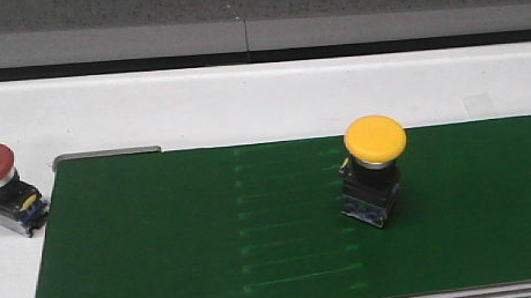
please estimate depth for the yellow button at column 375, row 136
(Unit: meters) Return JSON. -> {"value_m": 0.349}
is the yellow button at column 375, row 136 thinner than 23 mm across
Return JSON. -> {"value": false}
